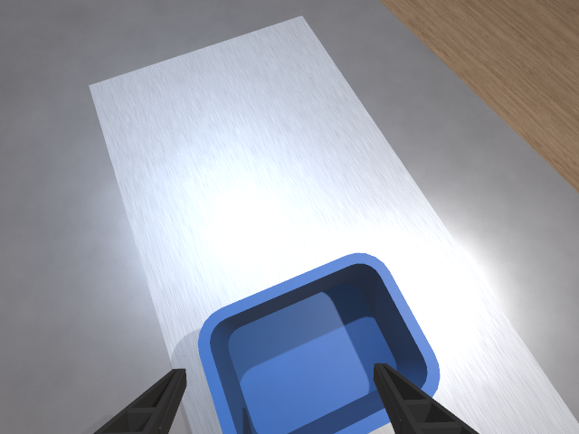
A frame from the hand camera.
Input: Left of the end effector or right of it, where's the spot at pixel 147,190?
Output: Left
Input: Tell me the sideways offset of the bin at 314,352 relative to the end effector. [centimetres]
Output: 2.4 centimetres to the right
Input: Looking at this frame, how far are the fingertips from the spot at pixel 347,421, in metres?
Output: About 0.098 metres
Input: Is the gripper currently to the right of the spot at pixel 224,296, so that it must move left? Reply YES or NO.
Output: YES
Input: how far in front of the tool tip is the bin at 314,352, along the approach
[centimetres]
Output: About 11.7 centimetres
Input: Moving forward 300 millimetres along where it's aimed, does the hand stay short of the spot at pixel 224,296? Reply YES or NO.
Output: NO
